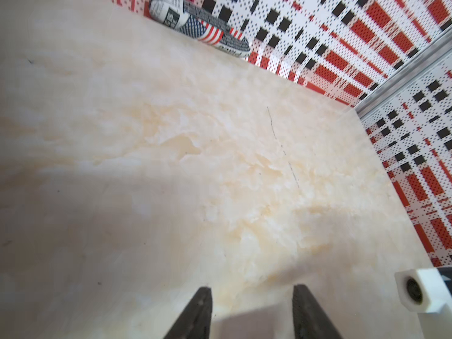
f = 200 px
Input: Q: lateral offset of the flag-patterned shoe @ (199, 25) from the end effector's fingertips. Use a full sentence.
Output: The sideways correction needed to align the end effector with the flag-patterned shoe @ (199, 25) is 7.7 centimeters to the left.
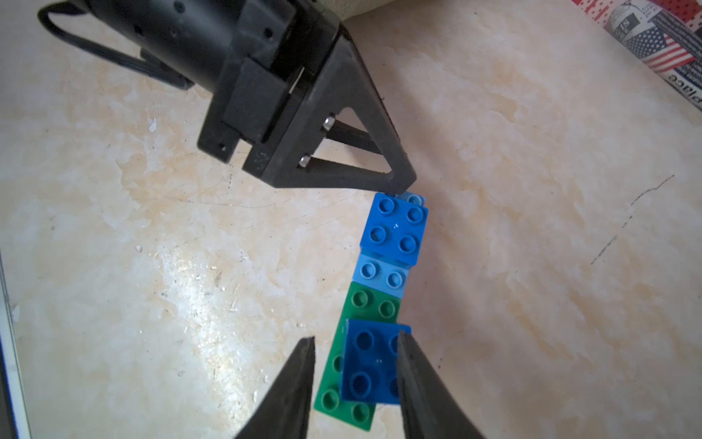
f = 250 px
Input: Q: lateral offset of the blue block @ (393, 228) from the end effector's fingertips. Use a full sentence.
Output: The sideways correction needed to align the end effector with the blue block @ (393, 228) is 2.1 centimeters to the right.
